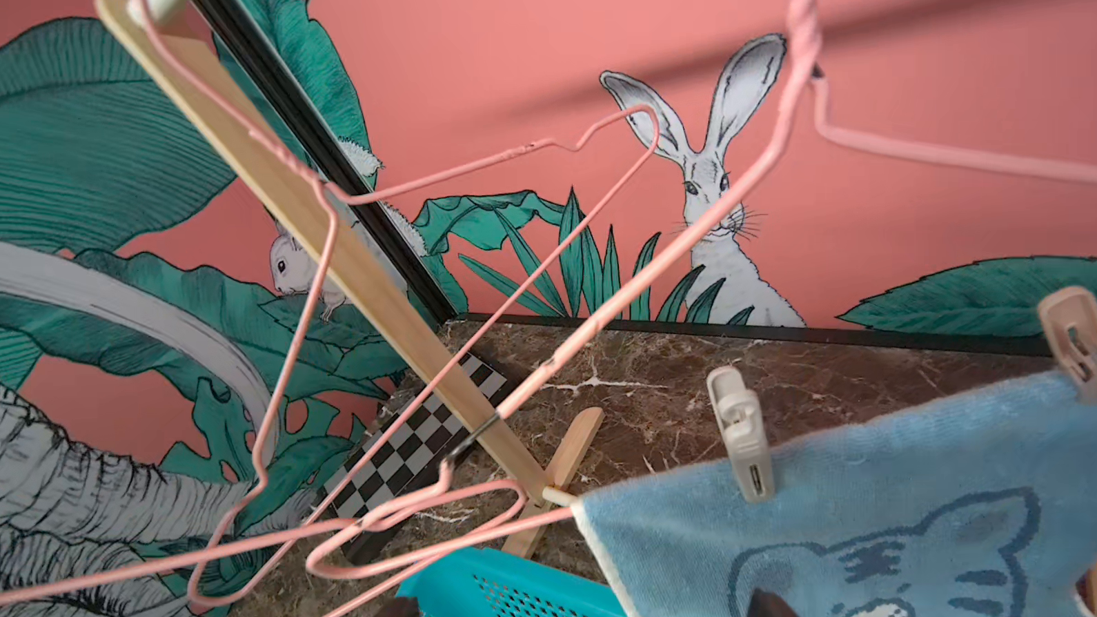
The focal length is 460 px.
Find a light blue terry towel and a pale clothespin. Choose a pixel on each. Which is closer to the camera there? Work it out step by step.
Light blue terry towel: pixel (935, 527), depth ≈ 21.8 cm
Pale clothespin: pixel (737, 409), depth ≈ 16.2 cm
Depths: 16.2 < 21.8
Closer: pale clothespin
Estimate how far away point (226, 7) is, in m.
0.563
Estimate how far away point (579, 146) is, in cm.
49.6
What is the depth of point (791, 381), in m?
0.467
